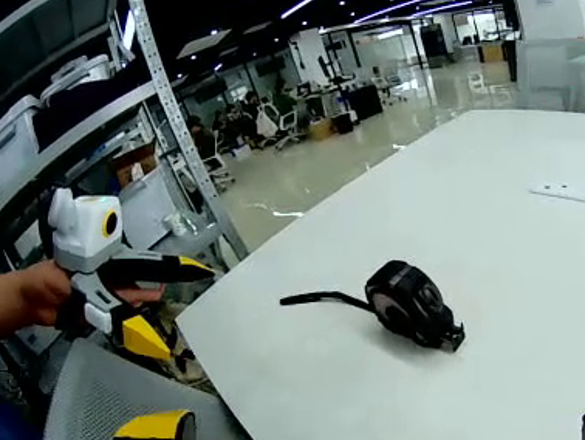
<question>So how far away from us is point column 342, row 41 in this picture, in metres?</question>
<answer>~5.887 metres</answer>
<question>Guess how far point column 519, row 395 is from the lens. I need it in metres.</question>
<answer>~0.211 metres</answer>
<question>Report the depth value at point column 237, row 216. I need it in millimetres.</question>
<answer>~3634 millimetres</answer>
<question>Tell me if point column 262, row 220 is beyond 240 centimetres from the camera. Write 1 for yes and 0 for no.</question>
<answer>1</answer>
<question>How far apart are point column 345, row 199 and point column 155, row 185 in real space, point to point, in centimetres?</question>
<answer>~86.1 centimetres</answer>
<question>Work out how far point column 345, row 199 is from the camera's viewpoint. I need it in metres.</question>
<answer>~0.747 metres</answer>
